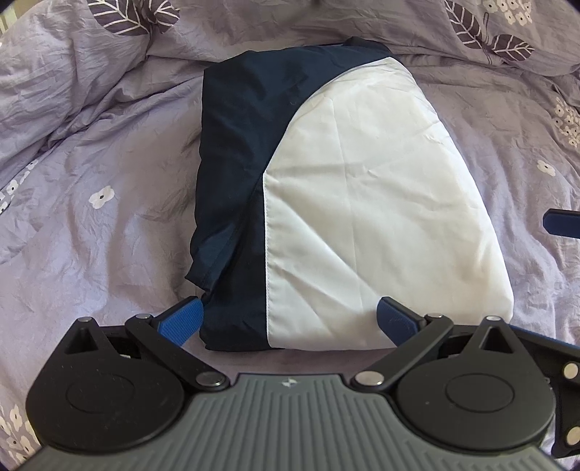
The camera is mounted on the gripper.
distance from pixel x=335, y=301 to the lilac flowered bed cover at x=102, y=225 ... 8.0in
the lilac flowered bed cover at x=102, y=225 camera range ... 7.7in
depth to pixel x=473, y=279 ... 5.4in
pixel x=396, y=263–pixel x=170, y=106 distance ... 11.1in
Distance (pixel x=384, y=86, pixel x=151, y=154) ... 8.8in
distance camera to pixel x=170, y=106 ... 10.3in
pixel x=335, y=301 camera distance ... 5.7in
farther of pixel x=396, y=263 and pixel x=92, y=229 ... pixel x=92, y=229
